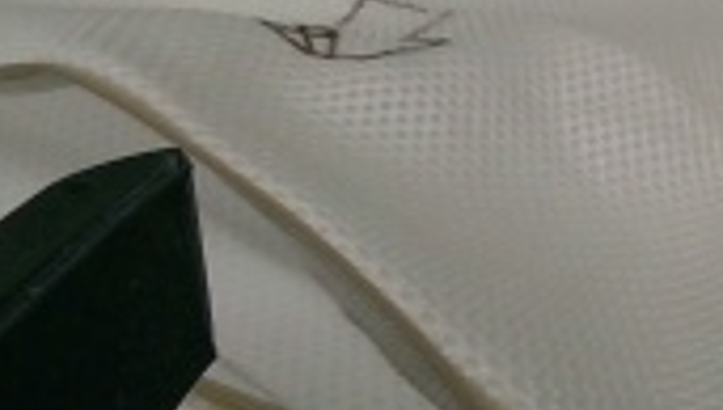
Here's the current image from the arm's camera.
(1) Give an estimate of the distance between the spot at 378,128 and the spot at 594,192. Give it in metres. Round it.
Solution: 0.05 metres
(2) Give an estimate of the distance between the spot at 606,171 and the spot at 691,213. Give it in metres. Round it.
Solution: 0.02 metres
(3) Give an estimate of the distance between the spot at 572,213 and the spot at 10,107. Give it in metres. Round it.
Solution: 0.14 metres
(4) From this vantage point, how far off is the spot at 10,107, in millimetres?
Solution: 243 millimetres
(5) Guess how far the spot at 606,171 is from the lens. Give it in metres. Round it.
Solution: 0.21 metres
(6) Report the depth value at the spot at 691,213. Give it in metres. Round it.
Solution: 0.21 metres
